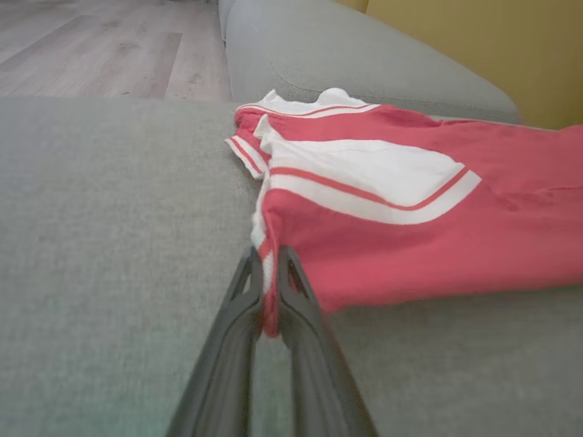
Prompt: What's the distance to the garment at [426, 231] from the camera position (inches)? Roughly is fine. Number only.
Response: 6

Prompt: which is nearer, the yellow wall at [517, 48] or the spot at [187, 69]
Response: yellow wall at [517, 48]

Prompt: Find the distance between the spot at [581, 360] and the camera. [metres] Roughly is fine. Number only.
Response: 0.14

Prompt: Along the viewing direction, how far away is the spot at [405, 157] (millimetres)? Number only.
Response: 225

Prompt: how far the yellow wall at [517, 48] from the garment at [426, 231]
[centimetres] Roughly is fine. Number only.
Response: 80

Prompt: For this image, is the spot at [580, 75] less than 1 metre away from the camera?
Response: Yes

